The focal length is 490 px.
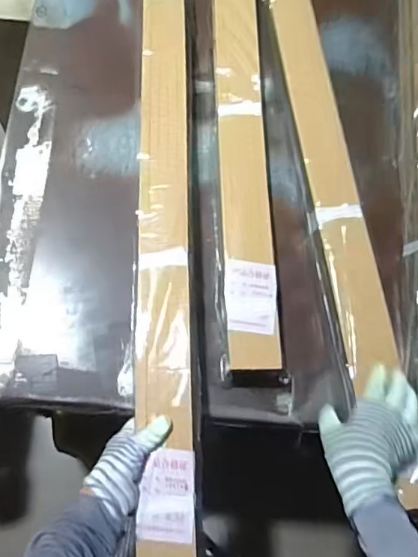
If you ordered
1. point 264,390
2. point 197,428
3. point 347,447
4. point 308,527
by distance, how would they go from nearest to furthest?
point 347,447 → point 197,428 → point 264,390 → point 308,527

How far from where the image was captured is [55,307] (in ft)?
2.440

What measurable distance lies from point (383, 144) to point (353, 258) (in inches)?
11.83

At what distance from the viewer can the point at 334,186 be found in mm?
787

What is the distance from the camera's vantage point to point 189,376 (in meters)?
0.645

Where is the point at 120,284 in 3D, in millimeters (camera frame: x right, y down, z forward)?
(-143, 9, 783)

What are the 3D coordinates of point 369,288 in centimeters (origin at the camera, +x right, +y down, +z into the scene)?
(23.4, 1.5, 74.3)

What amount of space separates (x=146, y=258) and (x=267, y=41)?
1.571 ft

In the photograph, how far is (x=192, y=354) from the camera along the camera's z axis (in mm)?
653

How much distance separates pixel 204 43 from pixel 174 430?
27.93 inches

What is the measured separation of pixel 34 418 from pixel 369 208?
1022 mm

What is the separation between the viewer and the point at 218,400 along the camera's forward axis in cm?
72.8

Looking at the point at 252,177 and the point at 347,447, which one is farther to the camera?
the point at 252,177

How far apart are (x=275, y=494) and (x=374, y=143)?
0.952m

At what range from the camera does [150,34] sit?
2.774ft

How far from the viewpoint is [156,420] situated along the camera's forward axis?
619 millimetres

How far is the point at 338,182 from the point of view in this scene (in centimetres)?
79.0

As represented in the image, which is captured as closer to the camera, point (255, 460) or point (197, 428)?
point (197, 428)

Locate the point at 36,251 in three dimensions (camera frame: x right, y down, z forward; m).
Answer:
(-0.277, -0.043, 0.766)

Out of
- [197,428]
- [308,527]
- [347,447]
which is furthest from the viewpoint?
[308,527]

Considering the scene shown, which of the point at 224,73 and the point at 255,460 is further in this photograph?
the point at 255,460

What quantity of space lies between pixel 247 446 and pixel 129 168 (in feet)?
2.944

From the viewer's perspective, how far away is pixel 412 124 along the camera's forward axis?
2.899 feet
